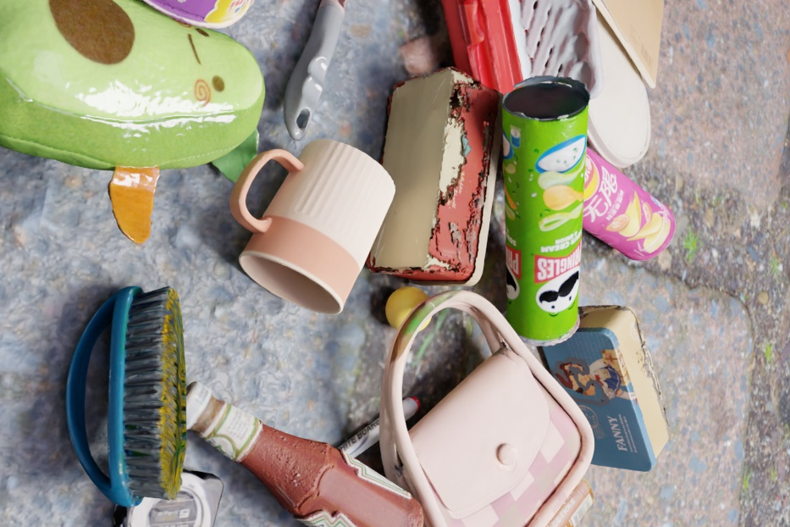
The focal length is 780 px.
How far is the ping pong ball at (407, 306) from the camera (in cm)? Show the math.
Edge pixels: (420, 289), (389, 324)
Real size across the line of sight: about 4.0 cm
Size in pixels = sqrt((420 - 389)^2 + (324 - 289)^2) = 47 px
Depth = focal length * real size / size in pixels = 780 * 4.0 / 47 = 66.4 cm
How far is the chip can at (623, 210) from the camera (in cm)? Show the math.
Edge pixels: (584, 172), (672, 239)
Real size across the line of sight: about 11.1 cm
Size in pixels = sqrt((672 - 584)^2 + (239 - 172)^2) = 111 px
Depth = focal length * real size / size in pixels = 780 * 11.1 / 111 = 78.0 cm
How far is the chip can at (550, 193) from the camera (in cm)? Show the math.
Edge pixels: (544, 75), (544, 345)
Real size across the line of sight: about 23.4 cm
Size in pixels = 345 - 75 = 270 px
Depth = focal length * real size / size in pixels = 780 * 23.4 / 270 = 67.6 cm
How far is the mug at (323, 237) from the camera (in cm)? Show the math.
Edge pixels: (336, 140), (270, 292)
Real size across the line of sight: about 12.2 cm
Size in pixels = sqrt((336 - 270)^2 + (292 - 140)^2) = 166 px
Depth = focal length * real size / size in pixels = 780 * 12.2 / 166 = 57.3 cm
